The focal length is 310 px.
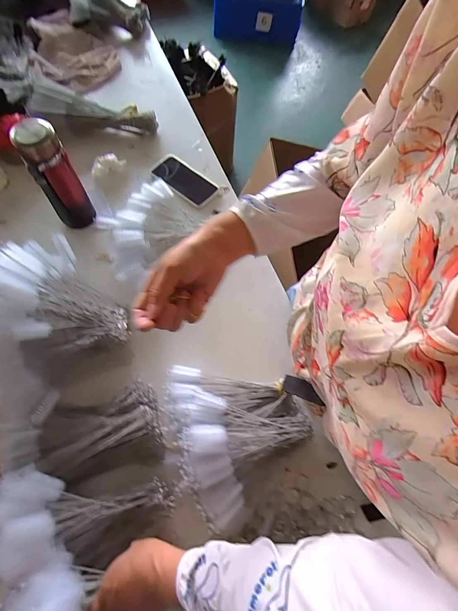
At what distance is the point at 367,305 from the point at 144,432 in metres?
0.38

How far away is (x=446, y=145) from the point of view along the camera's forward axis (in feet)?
0.63

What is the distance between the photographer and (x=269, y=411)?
530 millimetres

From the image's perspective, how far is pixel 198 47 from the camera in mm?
1305

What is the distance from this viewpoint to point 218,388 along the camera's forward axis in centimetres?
53.6

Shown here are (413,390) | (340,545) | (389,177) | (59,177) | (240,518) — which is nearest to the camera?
(413,390)

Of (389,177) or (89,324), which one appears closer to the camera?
(389,177)

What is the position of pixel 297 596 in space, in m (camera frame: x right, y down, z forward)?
(0.053, 0.227, 0.251)

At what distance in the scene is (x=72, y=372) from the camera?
532 millimetres

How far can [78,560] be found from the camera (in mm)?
408

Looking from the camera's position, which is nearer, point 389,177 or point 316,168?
point 389,177

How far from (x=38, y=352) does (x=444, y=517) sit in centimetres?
48.6

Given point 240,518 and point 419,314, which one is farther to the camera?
point 240,518

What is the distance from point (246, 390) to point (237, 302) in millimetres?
179

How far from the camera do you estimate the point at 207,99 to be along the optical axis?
1239 millimetres

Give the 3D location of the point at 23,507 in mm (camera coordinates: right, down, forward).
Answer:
(-253, 248, 389)

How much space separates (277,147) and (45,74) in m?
0.67

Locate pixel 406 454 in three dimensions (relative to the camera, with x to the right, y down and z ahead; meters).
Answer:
(0.104, 0.088, 0.188)

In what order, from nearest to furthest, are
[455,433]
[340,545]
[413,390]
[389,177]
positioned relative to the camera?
[455,433], [413,390], [389,177], [340,545]

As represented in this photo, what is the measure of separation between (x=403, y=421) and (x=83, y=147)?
0.87 meters

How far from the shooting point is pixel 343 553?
0.25 metres

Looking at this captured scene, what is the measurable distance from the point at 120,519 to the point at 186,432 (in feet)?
0.48

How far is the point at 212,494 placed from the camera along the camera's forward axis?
0.44m
